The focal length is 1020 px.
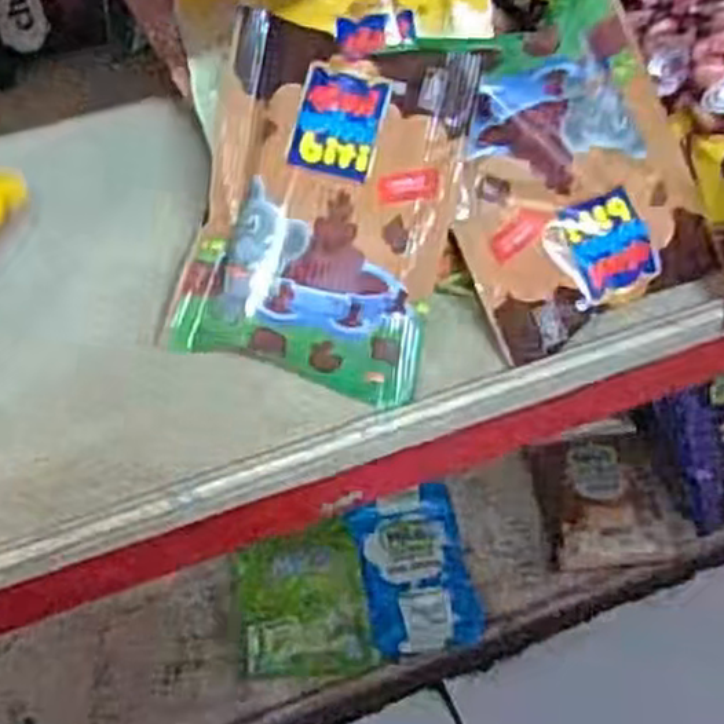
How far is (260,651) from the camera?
80.0 cm

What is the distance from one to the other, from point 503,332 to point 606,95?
0.11 meters

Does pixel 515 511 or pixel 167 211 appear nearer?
pixel 167 211

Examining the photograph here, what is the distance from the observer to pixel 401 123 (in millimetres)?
434

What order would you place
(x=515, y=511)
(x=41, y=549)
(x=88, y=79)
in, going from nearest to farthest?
(x=41, y=549) < (x=88, y=79) < (x=515, y=511)

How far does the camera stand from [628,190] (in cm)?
45.9

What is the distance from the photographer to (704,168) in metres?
0.47

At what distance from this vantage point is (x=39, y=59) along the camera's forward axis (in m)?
0.55

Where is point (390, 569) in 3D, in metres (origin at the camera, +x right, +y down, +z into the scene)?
(0.021, 0.164, 0.836)

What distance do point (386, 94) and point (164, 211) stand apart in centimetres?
14.2

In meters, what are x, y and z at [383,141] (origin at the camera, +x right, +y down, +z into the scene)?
(0.009, -0.095, 0.435)

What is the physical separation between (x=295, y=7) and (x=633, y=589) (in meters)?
0.62

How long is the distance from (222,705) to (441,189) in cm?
52.6

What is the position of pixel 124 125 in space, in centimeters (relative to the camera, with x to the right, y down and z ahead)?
(-12.8, -12.8, 53.5)

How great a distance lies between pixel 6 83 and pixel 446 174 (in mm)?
273

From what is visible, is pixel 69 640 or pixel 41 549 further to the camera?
pixel 69 640

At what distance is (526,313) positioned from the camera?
46.7cm

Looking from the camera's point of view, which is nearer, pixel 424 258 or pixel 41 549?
pixel 41 549

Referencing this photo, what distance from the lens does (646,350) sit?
487 mm

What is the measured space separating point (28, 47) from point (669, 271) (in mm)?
361

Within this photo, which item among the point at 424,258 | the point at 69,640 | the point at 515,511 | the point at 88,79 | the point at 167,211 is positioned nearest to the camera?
the point at 424,258

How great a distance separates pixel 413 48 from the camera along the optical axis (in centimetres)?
44.3

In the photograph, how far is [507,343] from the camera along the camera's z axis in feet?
1.54
